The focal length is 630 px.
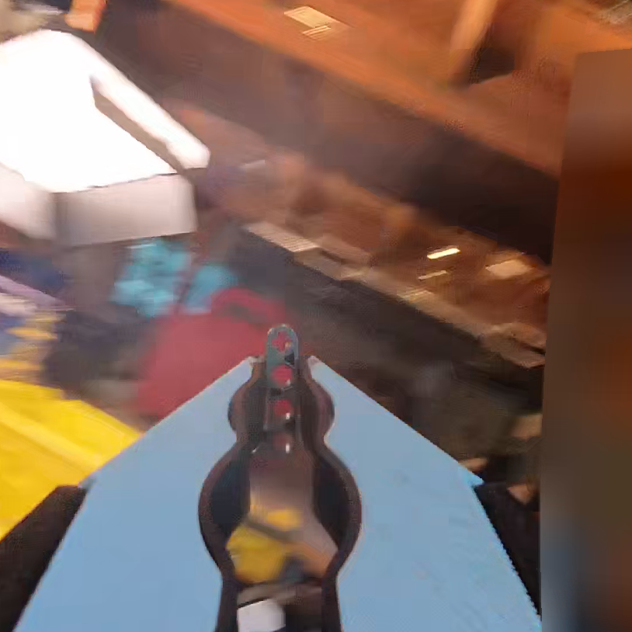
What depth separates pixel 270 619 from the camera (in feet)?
1.22

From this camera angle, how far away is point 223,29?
4.64 m

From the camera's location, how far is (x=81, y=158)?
80.8 cm

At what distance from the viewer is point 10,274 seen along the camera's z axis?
84.1cm

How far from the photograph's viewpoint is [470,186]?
4976 mm
